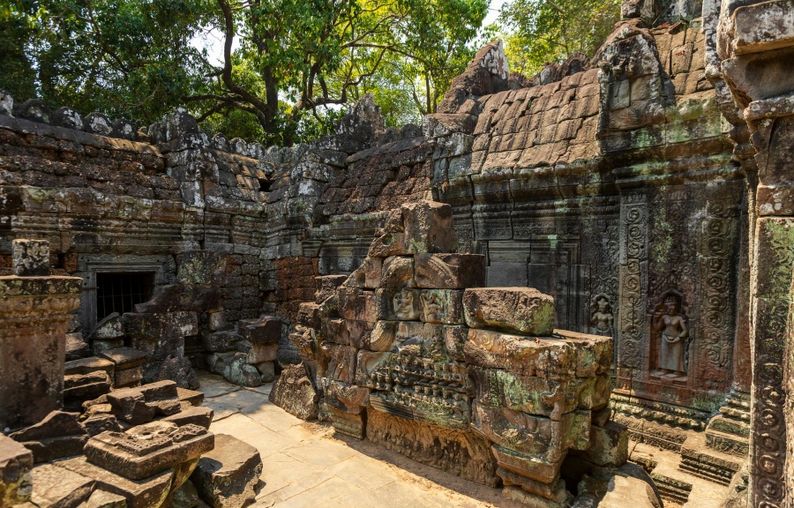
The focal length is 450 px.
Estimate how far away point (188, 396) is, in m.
5.08
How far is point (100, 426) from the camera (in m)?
3.79
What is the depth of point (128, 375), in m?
5.67
